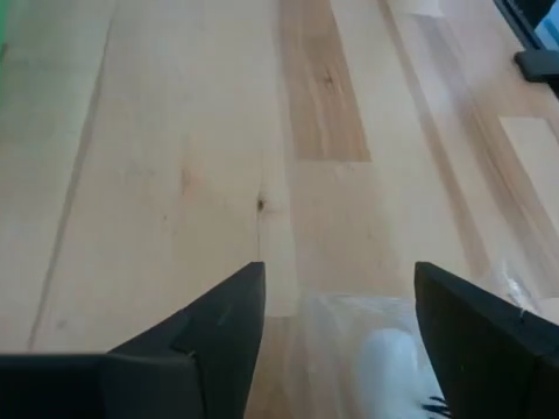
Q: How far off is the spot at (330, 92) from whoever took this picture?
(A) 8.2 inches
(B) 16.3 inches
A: (A)
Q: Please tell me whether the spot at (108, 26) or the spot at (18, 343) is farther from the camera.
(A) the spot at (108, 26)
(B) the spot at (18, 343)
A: (A)
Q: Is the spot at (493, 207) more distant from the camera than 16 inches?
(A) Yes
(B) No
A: (B)
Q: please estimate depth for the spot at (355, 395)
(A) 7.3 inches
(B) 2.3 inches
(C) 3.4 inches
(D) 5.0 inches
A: (D)
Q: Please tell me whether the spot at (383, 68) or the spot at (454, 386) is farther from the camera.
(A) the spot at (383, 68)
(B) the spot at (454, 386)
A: (A)
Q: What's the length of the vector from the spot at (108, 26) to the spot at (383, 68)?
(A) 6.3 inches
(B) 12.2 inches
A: (A)
